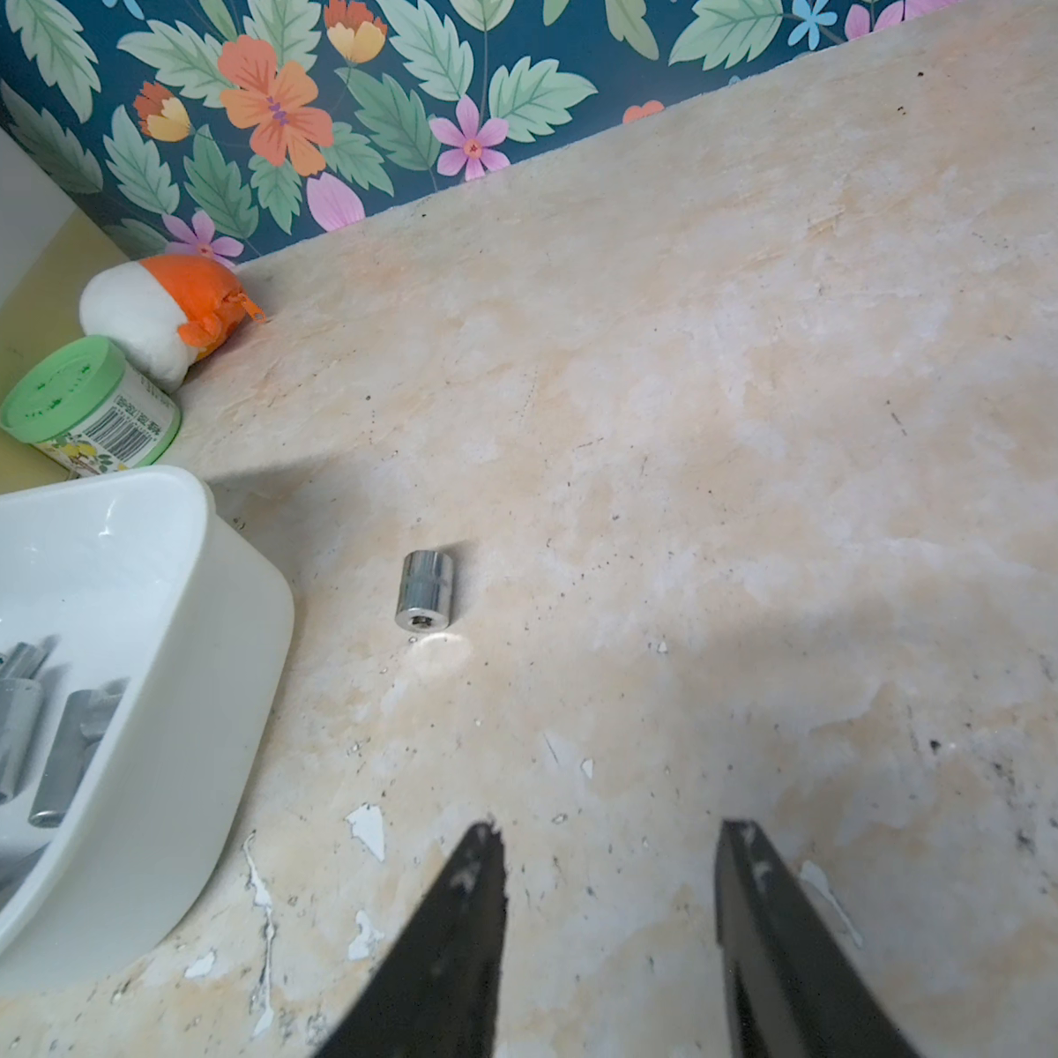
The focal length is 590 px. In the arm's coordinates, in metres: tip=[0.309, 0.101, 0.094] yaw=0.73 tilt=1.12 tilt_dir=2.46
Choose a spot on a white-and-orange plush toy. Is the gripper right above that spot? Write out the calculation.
White-and-orange plush toy: pixel (164, 306)
Going straight down, the gripper lands at: (689, 911)
Error right in the image ≈ -0.285 m
Error up in the image ≈ 0.292 m
Image right, in the arm's axes = (cos(yaw), sin(yaw)) = (cos(0.73), sin(0.73)) = (0.745, 0.667)
Image up, in the arm's axes = (-sin(yaw), cos(yaw)) = (-0.667, 0.745)
Move = error right × image right + error up × image up = -0.285 × (0.745, 0.667) + 0.292 × (-0.667, 0.745) = (-0.407, 0.027) m
Target = tip + move = (0.309, 0.101) + (-0.407, 0.027) = (-0.098, 0.128) m
Distance to move = √((-0.407)² + 0.027²) = 0.408 m
Lined up (within 0.02 m)? 0.408 ≥ 0.02, so no
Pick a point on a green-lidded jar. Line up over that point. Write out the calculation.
Green-lidded jar: pixel (82, 409)
Going straight down, the gripper lands at: (689, 911)
Error right in the image ≈ -0.300 m
Error up in the image ≈ 0.215 m
Image right, in the arm's axes = (cos(yaw), sin(yaw)) = (cos(0.73), sin(0.73)) = (0.745, 0.667)
Image up, in the arm's axes = (-sin(yaw), cos(yaw)) = (-0.667, 0.745)
Move = error right × image right + error up × image up = -0.300 × (0.745, 0.667) + 0.215 × (-0.667, 0.745) = (-0.367, -0.040) m
Target = tip + move = (0.309, 0.101) + (-0.367, -0.040) = (-0.058, 0.061) m
Distance to move = √((-0.367)² + (-0.040)²) = 0.369 m
Already lined up (within 0.02 m)? 0.369 ≥ 0.02, so no
